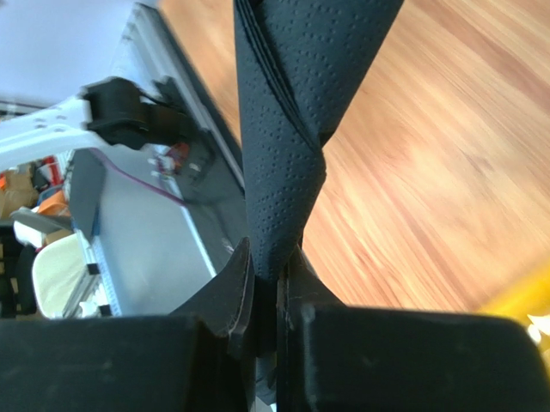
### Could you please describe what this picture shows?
A black gripper holds a dark, dotted, folded piece of flexible material above a wood-grain surface, with part of a white and black robot arm and some clutter blurred in the background.

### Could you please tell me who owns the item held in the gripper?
Can't tell from the photo.

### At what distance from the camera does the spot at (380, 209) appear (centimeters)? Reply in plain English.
37.0 cm, roughly.

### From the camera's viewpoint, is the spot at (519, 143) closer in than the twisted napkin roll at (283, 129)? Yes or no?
no

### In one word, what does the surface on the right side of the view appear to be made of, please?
Wood

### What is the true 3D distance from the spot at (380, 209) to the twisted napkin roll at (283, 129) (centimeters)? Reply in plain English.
Roughly 30.5 cm.

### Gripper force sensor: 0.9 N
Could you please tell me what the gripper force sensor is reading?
The gripper force sensor reads 0.9 N.

